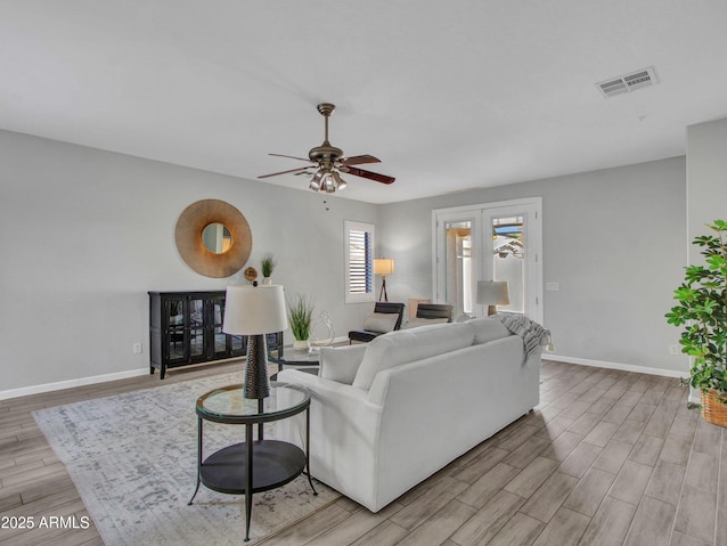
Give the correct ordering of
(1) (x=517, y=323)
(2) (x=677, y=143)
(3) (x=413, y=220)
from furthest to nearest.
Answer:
(3) (x=413, y=220) > (2) (x=677, y=143) > (1) (x=517, y=323)

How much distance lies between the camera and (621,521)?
203 cm

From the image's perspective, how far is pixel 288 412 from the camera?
201 centimetres

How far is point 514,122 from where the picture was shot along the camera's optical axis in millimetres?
3693

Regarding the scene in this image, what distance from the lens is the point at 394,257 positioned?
25.6 ft

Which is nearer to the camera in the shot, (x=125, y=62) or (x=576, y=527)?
(x=576, y=527)

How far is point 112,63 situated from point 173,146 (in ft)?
5.94

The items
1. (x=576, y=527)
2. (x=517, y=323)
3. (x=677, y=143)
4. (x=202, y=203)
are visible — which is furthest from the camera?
(x=202, y=203)

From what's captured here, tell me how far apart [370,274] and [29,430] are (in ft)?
18.7

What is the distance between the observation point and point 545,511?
83.1 inches

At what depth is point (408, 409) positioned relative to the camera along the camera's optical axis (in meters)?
2.16

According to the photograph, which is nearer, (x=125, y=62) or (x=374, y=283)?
(x=125, y=62)

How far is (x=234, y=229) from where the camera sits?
5724 mm

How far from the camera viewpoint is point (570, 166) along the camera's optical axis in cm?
522

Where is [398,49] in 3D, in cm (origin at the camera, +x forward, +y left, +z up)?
(248, -22, 143)

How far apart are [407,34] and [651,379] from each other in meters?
4.86

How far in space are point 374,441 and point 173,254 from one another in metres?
4.21

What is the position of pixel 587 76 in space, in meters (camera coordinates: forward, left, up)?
(2.83, -1.64, 1.43)

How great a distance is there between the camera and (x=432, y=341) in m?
2.54

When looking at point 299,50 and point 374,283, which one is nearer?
point 299,50

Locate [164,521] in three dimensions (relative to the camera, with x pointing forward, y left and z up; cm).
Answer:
(201, 104, -129)

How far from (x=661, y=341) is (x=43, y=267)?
728 cm

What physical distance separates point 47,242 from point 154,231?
3.58 feet
